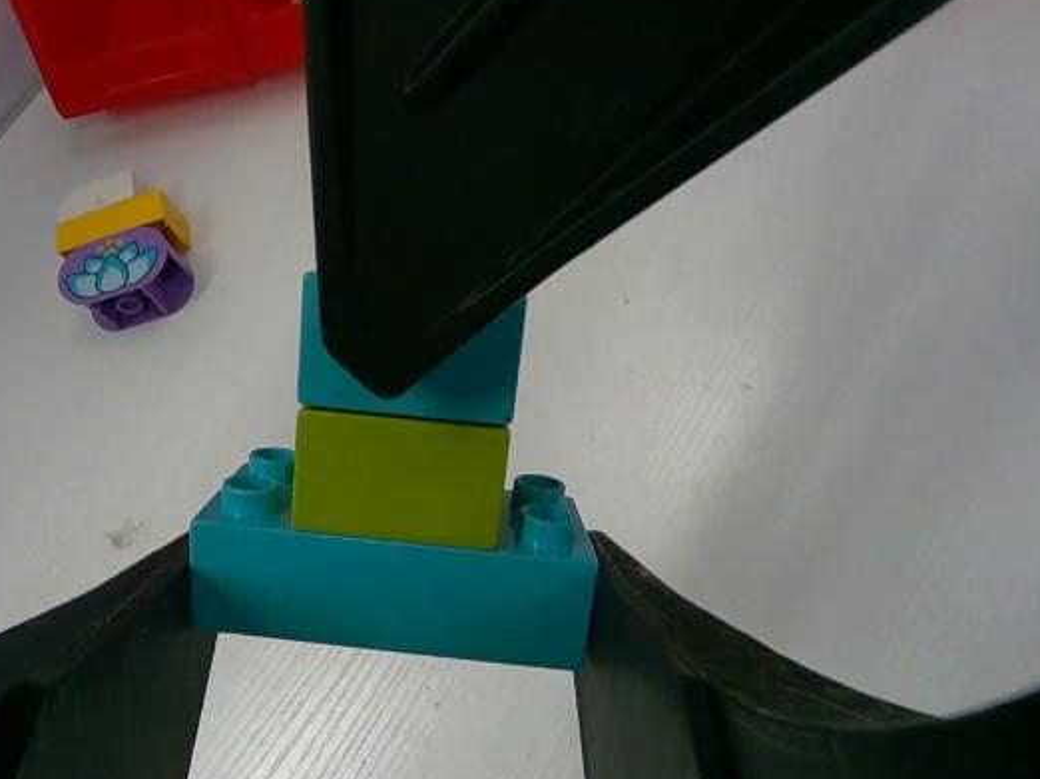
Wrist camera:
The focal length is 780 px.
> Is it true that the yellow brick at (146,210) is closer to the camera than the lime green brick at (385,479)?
no
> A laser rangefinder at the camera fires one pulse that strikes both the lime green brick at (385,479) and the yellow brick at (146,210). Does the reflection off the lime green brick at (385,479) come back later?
no
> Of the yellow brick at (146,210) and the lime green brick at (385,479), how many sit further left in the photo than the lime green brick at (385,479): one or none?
one
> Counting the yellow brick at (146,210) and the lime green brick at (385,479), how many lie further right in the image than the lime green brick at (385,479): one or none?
none
